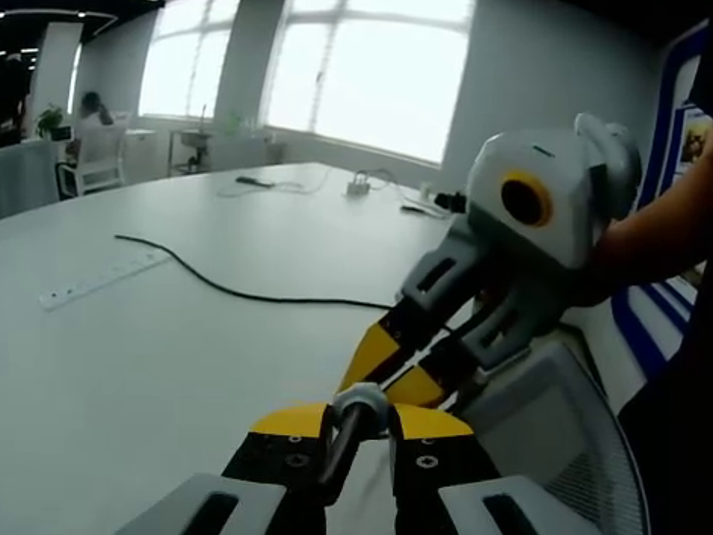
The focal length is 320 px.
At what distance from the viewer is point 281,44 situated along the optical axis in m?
2.662

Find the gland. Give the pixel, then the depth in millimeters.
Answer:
[360, 396], 120 millimeters

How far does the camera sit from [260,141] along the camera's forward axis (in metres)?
1.904

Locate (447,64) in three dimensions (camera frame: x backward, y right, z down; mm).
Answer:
(-2153, 744, -1654)

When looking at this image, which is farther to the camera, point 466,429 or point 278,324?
point 278,324

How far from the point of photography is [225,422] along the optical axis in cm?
29.7

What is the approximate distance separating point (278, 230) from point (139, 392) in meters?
0.613

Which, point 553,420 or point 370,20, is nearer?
point 553,420

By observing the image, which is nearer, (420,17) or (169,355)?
(169,355)

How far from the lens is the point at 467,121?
2.216m

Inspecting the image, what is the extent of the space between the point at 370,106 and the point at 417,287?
2756 millimetres

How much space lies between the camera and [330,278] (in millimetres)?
656

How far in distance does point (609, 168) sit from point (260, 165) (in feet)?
6.901

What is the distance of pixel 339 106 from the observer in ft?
8.713

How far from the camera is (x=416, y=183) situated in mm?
2541

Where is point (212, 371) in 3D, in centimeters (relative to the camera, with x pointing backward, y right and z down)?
(-35.9, -18.1, 13.1)

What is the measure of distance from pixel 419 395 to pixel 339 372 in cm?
28.3

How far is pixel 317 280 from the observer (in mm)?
635
